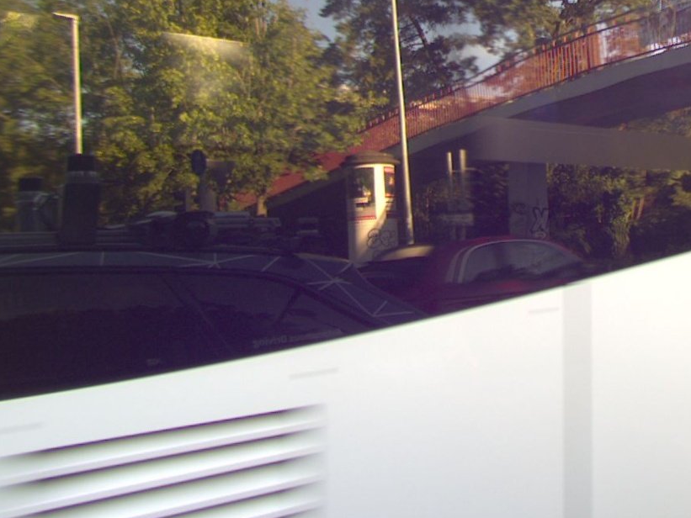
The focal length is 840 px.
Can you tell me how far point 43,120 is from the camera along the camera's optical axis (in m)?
1.44

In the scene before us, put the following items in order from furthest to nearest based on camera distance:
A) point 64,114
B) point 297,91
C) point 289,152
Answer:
point 297,91, point 289,152, point 64,114

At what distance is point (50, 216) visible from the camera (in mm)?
1454

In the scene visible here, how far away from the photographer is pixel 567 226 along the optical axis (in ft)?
6.81

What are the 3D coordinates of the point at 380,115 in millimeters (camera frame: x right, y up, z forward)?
(80, 311, 1878)

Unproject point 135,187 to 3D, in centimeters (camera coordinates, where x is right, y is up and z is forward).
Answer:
(-35, 12, 152)

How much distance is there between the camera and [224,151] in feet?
5.25

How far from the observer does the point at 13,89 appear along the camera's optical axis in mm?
1368

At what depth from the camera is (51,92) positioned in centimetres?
144

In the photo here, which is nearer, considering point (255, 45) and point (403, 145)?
point (255, 45)

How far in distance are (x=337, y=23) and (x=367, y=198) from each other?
350 millimetres

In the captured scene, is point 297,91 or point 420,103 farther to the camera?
point 420,103

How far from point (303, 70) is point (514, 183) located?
1.98ft

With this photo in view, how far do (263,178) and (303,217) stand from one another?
10 cm

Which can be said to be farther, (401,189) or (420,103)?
(420,103)

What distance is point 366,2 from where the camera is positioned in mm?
1701

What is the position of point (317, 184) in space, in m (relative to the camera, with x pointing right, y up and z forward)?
(-0.05, 0.15, 1.75)

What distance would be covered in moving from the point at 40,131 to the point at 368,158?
0.61m

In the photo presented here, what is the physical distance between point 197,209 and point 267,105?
0.29 meters

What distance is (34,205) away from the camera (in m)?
1.46

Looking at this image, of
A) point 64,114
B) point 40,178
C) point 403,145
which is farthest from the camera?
point 403,145

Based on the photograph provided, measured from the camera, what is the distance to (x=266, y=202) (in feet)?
4.96

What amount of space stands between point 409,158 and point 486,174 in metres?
0.24
